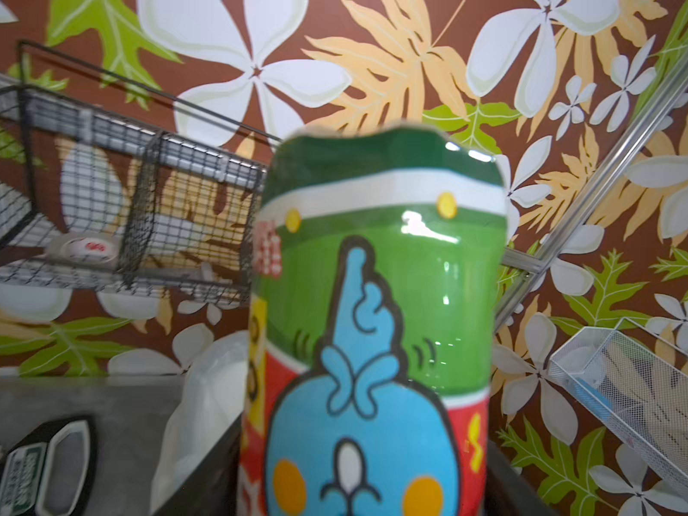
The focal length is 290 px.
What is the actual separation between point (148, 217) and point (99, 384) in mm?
290

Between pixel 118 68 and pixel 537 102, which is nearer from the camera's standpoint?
pixel 118 68

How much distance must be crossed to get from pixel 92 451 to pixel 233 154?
0.41 metres

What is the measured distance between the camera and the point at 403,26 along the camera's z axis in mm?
361

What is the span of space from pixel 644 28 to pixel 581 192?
0.924 ft

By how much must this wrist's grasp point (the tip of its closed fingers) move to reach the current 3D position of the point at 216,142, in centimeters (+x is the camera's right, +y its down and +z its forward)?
(-16.3, -18.7, 27.5)

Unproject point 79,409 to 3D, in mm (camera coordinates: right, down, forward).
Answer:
(-391, 208, 438)

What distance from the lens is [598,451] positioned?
57.1 cm

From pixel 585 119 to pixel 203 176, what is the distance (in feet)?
2.22

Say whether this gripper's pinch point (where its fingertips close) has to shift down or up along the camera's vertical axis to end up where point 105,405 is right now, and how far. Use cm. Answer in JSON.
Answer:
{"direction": "down", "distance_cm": 16.2}

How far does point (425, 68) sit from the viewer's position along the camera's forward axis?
0.40 m

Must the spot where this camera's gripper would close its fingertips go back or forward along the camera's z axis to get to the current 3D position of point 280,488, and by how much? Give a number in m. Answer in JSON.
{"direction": "back", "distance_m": 0.039}

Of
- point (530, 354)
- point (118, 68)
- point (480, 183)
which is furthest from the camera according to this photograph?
point (530, 354)

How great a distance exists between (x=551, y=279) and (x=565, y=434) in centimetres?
32.3

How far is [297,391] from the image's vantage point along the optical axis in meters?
0.06

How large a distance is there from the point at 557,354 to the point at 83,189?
30.85 inches

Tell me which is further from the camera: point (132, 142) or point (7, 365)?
point (7, 365)

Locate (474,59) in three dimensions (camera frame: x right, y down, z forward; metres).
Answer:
(0.187, -0.267, 0.409)

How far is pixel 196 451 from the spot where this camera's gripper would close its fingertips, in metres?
0.15

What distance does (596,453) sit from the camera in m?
0.57

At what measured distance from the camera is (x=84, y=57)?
29.4cm

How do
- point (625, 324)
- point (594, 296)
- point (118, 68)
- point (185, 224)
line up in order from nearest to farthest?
point (118, 68), point (185, 224), point (625, 324), point (594, 296)

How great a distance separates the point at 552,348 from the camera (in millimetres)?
673

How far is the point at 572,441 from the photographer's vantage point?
24.05 inches

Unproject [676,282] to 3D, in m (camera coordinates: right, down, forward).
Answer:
(0.602, 0.042, 0.510)

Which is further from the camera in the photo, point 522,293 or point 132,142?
point 522,293

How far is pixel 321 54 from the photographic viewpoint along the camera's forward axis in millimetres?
351
